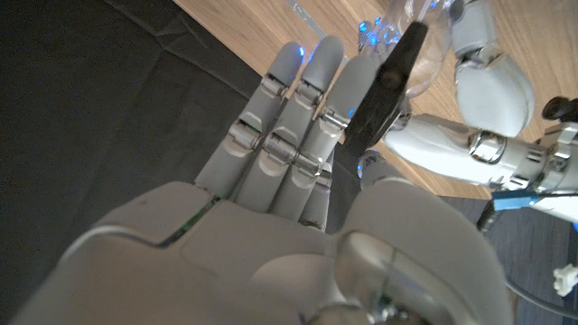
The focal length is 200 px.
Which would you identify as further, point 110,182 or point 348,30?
point 110,182

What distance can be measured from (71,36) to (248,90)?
15.33 inches

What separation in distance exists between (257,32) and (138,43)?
0.963ft

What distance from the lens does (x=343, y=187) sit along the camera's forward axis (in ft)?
2.560

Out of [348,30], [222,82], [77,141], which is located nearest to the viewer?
[348,30]

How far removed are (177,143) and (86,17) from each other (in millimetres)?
304

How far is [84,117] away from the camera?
445mm

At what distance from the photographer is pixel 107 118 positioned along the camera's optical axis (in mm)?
462

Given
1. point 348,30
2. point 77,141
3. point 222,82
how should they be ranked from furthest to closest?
point 222,82 → point 77,141 → point 348,30

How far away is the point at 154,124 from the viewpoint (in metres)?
0.504

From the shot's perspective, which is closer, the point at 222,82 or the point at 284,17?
the point at 284,17

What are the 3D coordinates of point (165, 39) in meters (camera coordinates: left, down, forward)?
(0.325, -0.309, 0.514)

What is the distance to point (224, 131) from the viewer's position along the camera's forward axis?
580mm

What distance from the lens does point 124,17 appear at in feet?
1.563

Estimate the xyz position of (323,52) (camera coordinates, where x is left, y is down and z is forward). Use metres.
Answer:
(-0.014, -0.050, 0.093)

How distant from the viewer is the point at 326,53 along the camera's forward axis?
0.304 feet

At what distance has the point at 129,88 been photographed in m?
0.481

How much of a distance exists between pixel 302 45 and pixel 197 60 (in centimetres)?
29.9

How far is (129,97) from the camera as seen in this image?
0.481 metres

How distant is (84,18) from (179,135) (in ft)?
0.958

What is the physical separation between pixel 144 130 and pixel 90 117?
99 millimetres

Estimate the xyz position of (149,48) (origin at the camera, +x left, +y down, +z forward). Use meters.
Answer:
(0.356, -0.279, 0.499)
